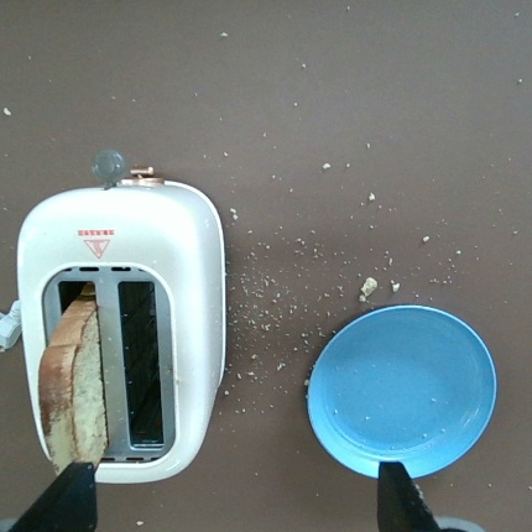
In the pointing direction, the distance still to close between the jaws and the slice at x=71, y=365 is 11.2 centimetres.
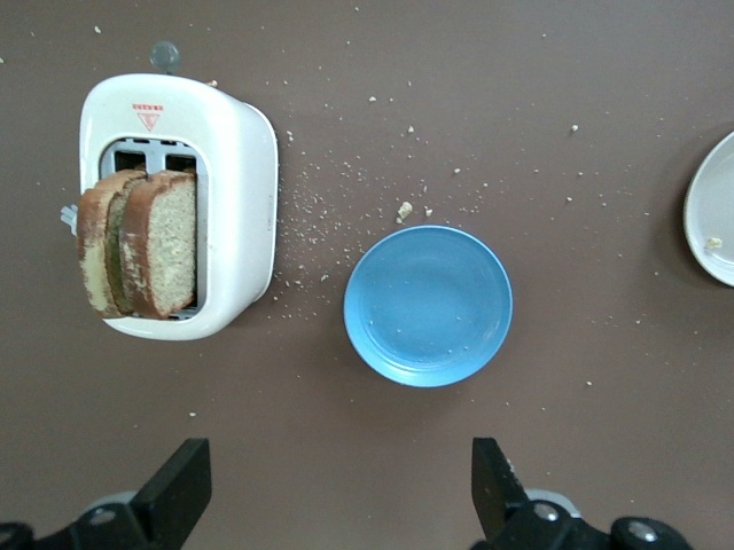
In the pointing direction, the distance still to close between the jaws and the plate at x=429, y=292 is 37.7 centimetres.
